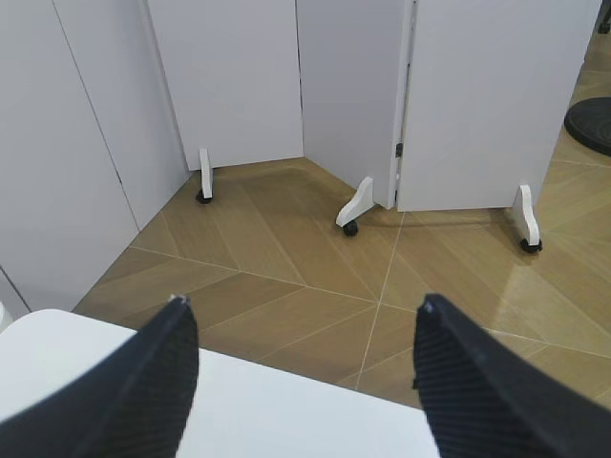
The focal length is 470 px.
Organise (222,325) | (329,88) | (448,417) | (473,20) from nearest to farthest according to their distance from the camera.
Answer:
1. (448,417)
2. (473,20)
3. (222,325)
4. (329,88)

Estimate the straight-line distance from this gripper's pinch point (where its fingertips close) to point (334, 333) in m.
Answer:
1.034

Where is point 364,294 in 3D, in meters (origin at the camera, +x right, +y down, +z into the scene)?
(0.146, 0.217, 1.209)

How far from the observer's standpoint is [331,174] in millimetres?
1639

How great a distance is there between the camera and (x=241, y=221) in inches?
57.46

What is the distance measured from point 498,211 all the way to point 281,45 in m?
0.818

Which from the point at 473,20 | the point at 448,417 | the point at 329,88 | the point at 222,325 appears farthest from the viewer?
the point at 329,88

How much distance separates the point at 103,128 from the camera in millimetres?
1204

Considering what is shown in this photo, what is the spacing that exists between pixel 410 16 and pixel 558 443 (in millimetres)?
1081

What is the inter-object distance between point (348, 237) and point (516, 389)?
131.0 cm

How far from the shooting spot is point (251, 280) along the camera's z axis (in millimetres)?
1267

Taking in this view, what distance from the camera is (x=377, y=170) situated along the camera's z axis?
1.338m

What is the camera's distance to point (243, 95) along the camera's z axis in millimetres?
1439

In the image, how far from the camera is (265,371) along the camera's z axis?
1.007 ft

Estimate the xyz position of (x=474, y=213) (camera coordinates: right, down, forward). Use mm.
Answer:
(511, 8, 1436)

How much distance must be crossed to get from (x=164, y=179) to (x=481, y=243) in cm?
100.3

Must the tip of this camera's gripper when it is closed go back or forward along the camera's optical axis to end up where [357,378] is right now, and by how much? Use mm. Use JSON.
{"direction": "forward", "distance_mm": 904}

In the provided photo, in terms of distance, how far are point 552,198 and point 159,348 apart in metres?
1.604

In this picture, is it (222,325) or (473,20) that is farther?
(222,325)

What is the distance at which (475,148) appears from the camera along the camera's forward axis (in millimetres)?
1244

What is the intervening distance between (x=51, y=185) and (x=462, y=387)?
115.8 centimetres

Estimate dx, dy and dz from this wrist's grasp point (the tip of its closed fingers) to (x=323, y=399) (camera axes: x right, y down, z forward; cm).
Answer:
(1.1, 9.1, 16.8)

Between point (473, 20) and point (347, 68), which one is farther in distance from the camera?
point (347, 68)

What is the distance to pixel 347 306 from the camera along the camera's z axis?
118.1cm

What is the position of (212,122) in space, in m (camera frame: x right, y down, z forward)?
(-0.304, -0.281, 1.497)

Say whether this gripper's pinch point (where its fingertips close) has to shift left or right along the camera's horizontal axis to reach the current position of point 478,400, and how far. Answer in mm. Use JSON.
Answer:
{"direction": "right", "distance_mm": 31}

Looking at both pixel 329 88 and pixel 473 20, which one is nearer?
pixel 473 20
